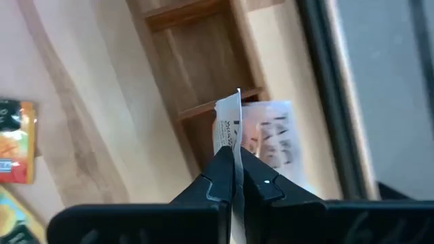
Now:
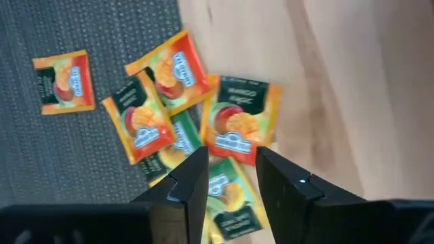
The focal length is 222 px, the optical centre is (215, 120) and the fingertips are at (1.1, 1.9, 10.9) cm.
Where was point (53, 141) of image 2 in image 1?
out of view
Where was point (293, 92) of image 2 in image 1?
[48, 107]
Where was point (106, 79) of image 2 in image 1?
out of view
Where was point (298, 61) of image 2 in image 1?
[47, 78]
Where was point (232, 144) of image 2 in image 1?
out of view
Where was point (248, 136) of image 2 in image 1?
[6, 154]
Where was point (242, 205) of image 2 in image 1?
[14, 226]
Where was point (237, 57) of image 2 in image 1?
out of view
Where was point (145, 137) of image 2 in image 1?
out of view
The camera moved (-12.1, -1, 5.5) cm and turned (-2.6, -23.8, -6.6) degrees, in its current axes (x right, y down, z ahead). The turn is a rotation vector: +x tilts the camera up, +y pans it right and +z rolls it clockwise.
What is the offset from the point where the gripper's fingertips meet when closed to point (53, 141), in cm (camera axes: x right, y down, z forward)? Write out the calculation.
Same point in image 1: out of view, so can't triangulate
Depth by eye ≈ 27.3 cm
Right of the camera ≈ -20.3 cm
Down from the camera ≈ 2.6 cm
From the fingertips = (right, down, depth) - fingertips = (-20.3, 2.6, 27.3) - (1.1, 1.9, 10.9) = (-21.4, 0.7, 16.4) cm
Would closing now pinch that exact spot? no
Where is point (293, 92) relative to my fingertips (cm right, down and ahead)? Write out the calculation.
Same point in image 1: (48, 107)
Lens distortion: small
With the camera's turn undone = (48, 107) rotated by (2.6, 23.8, 6.6) degrees = (165, 89)
Disparity in x = 165 - 293 = -128 px
Pixels from centre = 165 - 215 = -50 px
Depth = (focal length × move right - pixels from centre × move ahead) / disparity = (222 × (-12.1) - (-50) × 5.5) / (-128) = (-2686.2 - (-275)) / (-128) = -2411.2 / (-128) = 18.8 cm
Right of the camera = (x - centre x) × depth / focal length = (293 - 215) × 18.8 / 222 = 6.6 cm
Down from the camera = (y - centre y) × depth / focal length = (92 - 120) × 18.8 / 222 = -2.4 cm
From the fingertips = (right, down, depth) - fingertips = (6.6, -2.4, 18.8) - (1.1, 1.9, 10.9) = (5.5, -4.3, 7.9) cm
Would closing now pinch that exact spot? no
